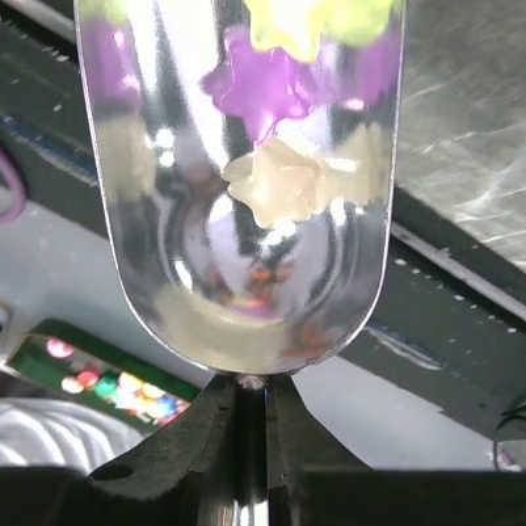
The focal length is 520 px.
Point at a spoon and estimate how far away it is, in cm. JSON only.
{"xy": [243, 117], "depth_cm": 10.4}
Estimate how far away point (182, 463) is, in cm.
7.9
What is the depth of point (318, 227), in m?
0.11
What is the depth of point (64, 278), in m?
0.39
